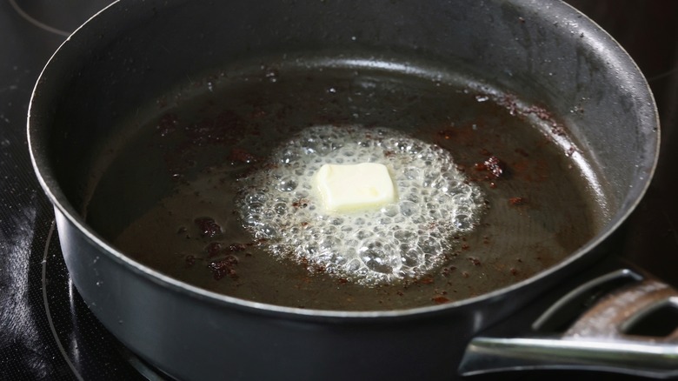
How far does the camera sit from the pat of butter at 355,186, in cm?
45.6 centimeters.
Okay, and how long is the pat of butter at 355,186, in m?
0.032 meters.
